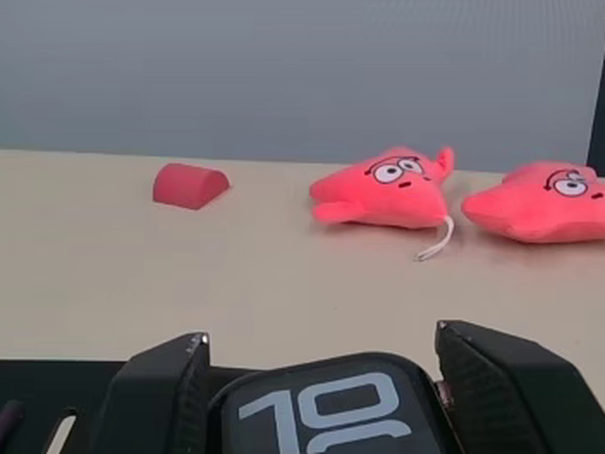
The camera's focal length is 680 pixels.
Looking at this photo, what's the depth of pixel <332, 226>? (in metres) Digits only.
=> 0.53
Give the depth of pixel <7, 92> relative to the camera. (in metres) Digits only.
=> 0.81
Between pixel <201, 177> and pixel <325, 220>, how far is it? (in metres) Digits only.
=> 0.13
